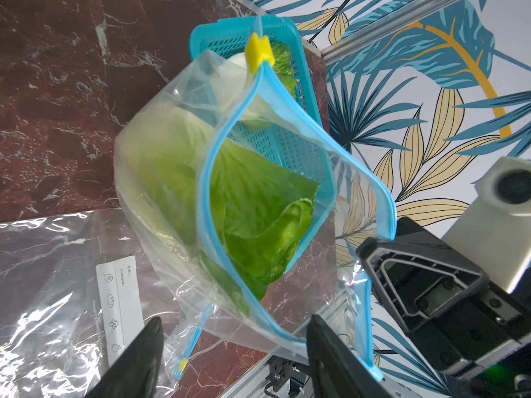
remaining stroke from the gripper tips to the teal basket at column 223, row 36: 29.5 centimeters.
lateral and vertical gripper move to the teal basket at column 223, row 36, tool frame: Left 1.5 centimeters; up 13.4 centimeters.
